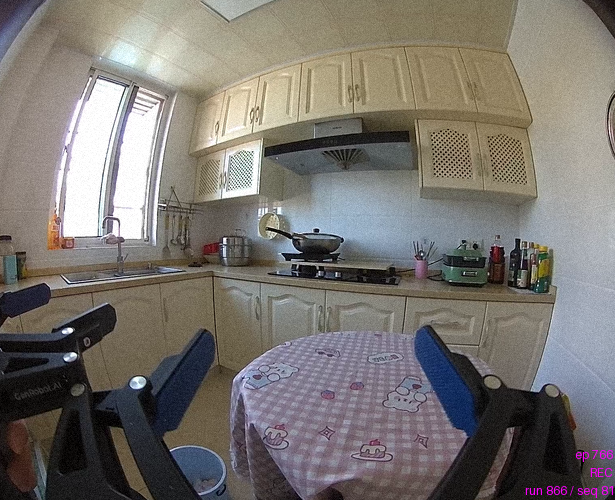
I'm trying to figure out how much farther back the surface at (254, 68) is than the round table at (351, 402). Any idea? About 1.19 meters.
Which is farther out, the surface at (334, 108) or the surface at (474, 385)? The surface at (334, 108).
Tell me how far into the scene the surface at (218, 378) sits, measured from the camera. About 1.55 meters.
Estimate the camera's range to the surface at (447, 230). About 1.49 meters.
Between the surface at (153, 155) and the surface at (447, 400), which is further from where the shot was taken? The surface at (153, 155).
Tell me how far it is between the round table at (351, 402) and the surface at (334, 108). About 1.54 meters.
